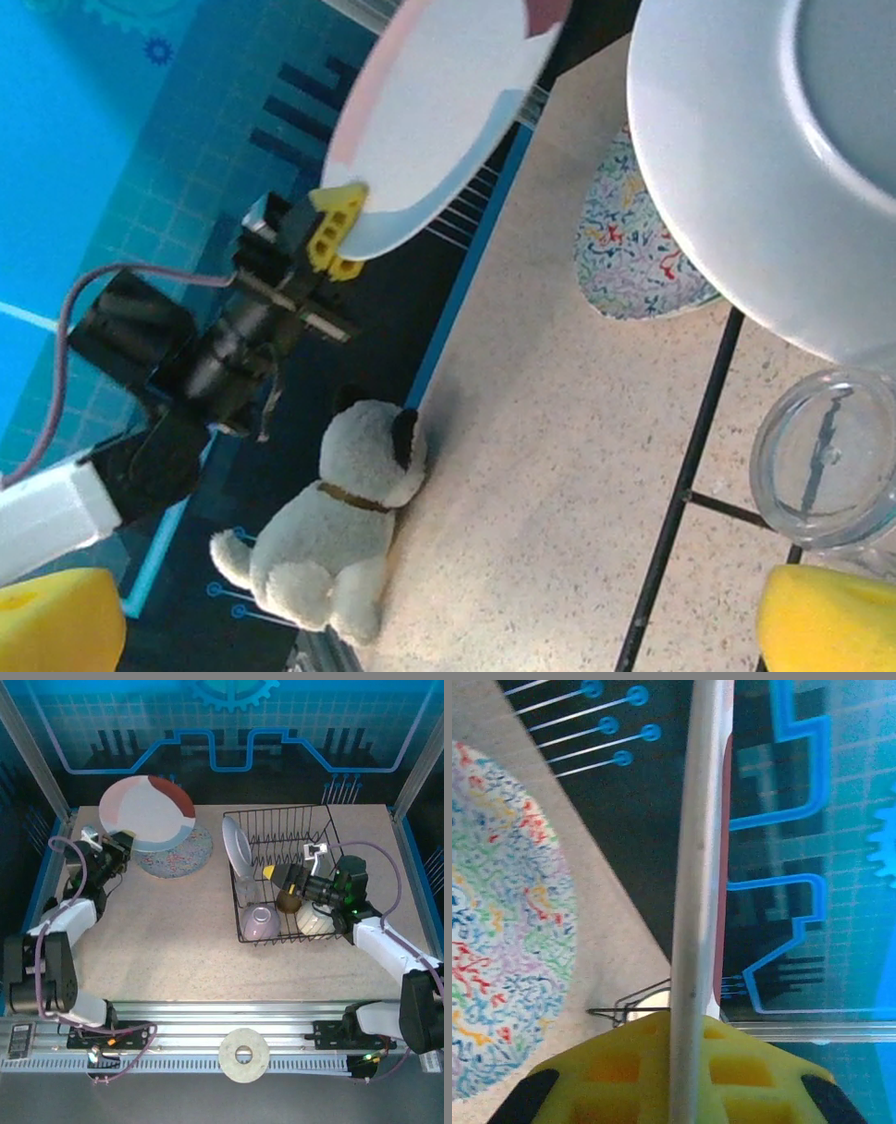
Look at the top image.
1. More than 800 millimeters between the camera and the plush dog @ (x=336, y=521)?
No.
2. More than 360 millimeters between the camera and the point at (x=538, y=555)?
Yes.
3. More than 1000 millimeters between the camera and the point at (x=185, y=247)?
No.
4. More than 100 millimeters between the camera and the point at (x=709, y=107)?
Yes.
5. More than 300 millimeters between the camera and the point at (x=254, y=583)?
Yes.
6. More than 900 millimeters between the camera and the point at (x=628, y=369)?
No.
